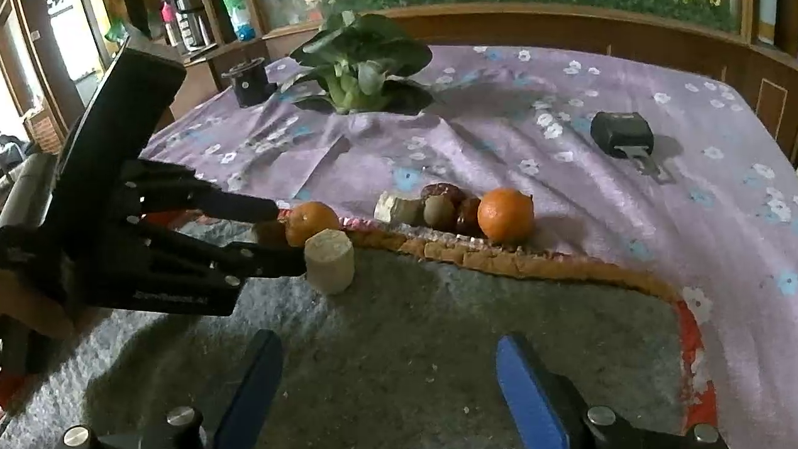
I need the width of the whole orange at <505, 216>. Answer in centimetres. My estimate is 3.4 cm.
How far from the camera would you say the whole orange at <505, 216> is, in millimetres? Roughly 214 mm from the viewpoint.
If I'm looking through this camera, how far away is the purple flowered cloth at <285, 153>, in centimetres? The camera is 38.3 cm from the purple flowered cloth at <285, 153>.
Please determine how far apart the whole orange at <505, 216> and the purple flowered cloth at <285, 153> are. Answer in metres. Best guess: 0.251 m.
